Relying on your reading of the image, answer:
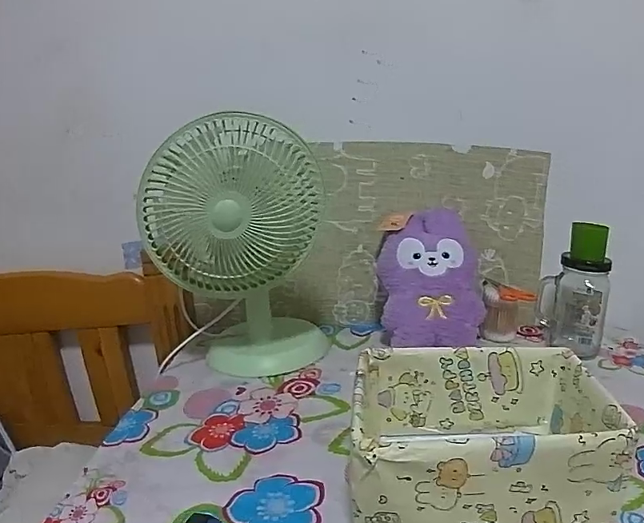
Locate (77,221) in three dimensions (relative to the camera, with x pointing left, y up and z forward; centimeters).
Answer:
(43.8, 9.2, 80.4)

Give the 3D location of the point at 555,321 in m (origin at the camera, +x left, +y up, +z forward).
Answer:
(-0.326, -0.076, 0.633)

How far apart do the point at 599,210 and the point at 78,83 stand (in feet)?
2.96

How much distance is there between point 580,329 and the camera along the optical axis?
0.60 meters

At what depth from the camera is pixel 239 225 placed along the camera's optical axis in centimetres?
53.6

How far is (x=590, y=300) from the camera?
593 mm

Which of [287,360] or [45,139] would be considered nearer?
[287,360]

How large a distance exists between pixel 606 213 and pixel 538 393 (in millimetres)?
437

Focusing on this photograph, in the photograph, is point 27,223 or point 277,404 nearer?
point 277,404

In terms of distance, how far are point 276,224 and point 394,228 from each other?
22.3cm

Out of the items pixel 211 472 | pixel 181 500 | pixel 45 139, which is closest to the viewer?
pixel 181 500

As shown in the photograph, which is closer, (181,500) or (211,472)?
(181,500)

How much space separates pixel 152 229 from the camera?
55.8 centimetres

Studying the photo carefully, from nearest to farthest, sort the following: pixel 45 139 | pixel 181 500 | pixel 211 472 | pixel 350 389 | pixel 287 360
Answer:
pixel 181 500 → pixel 211 472 → pixel 350 389 → pixel 287 360 → pixel 45 139

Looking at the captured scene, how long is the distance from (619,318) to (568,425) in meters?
0.47

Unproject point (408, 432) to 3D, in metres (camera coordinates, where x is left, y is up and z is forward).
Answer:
(-0.079, -0.159, 0.433)

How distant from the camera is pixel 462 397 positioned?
422mm

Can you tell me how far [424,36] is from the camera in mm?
686

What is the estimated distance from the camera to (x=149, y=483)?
409mm

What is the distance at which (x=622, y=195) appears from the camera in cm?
69.2

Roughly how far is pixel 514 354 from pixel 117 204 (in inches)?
26.51

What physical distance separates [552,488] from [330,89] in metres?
0.62

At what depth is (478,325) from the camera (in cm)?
70.0
